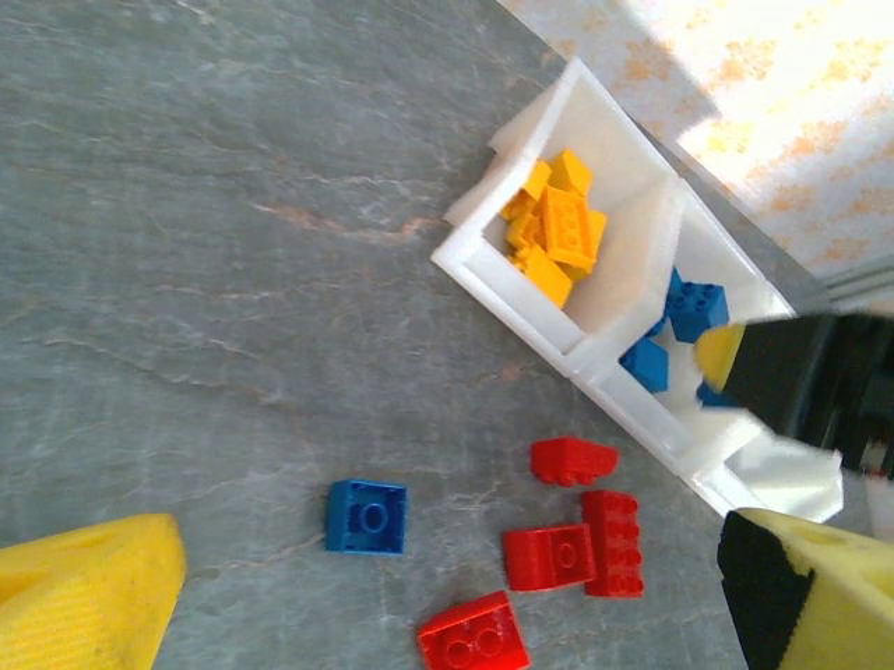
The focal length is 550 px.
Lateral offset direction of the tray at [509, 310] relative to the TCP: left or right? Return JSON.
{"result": "right"}

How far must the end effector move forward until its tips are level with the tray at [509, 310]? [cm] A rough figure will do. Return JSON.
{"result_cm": 24}

